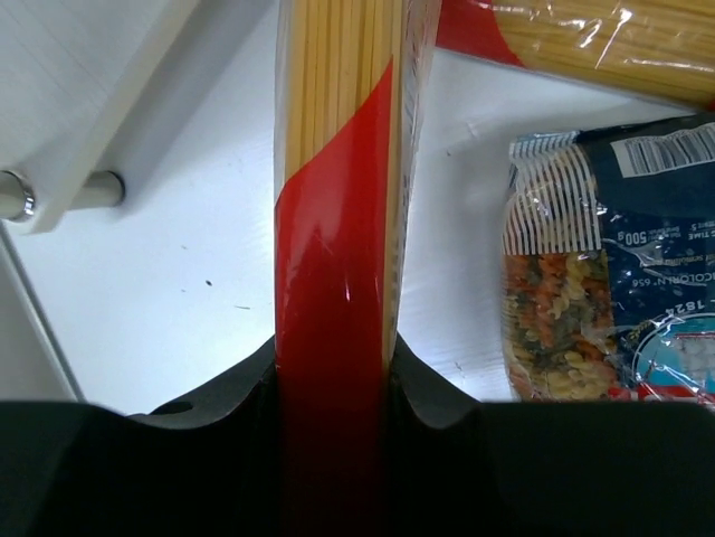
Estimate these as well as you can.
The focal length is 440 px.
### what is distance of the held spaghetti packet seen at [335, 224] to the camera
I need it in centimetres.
9.2 cm.

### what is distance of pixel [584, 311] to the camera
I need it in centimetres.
19.1 cm.

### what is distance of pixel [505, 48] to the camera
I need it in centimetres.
20.4 cm.

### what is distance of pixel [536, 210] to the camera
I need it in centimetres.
18.9 cm.

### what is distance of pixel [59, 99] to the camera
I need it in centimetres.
22.2 cm.

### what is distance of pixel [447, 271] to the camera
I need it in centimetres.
25.5 cm.

